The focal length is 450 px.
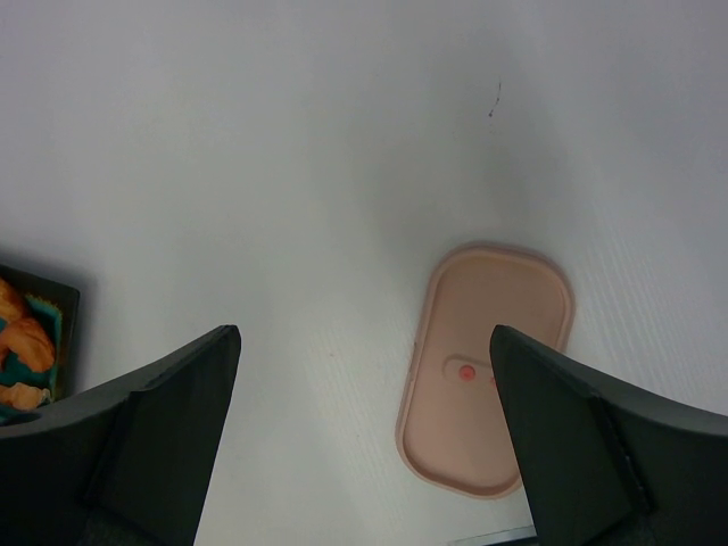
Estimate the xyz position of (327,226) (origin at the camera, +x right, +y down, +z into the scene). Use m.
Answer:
(-0.033, -0.040, 0.349)

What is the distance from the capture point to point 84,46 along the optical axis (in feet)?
1.282

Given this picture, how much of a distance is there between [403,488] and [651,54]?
0.355 metres

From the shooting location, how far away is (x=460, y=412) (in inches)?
13.13

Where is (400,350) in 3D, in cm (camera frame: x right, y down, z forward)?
(2.5, 5.6, 34.3)

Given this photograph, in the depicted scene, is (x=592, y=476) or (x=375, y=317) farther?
(x=375, y=317)

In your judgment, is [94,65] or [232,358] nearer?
[232,358]

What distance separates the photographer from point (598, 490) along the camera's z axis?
0.266 ft

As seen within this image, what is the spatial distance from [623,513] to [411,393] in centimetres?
27.4

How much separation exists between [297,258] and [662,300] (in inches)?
10.33

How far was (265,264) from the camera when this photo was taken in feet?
1.198

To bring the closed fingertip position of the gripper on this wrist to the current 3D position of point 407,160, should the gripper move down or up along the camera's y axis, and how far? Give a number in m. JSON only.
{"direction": "up", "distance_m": 0.106}

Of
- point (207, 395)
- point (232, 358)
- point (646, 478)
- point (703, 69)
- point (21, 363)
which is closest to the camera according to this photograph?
point (646, 478)

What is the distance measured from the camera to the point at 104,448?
0.244 feet

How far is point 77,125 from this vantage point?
40.1 centimetres

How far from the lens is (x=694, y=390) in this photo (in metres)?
0.294

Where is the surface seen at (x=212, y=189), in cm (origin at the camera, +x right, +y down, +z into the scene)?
(-13.1, -7.4, 37.1)

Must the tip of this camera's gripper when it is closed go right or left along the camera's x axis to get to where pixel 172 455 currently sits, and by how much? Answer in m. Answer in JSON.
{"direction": "left", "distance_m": 0.043}

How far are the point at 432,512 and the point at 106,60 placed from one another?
1.544ft

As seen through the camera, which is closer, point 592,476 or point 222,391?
point 592,476

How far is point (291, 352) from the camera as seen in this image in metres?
0.367

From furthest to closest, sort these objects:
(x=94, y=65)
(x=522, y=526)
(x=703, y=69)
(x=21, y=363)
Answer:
(x=21, y=363) → (x=94, y=65) → (x=522, y=526) → (x=703, y=69)

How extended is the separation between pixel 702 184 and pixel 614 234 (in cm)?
5.9

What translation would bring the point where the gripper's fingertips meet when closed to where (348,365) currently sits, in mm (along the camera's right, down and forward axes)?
(-14, 50, 206)

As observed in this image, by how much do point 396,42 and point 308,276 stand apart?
187 millimetres

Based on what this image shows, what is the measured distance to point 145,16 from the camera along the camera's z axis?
0.373 m

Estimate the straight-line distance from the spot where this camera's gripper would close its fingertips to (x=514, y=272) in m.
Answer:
0.197
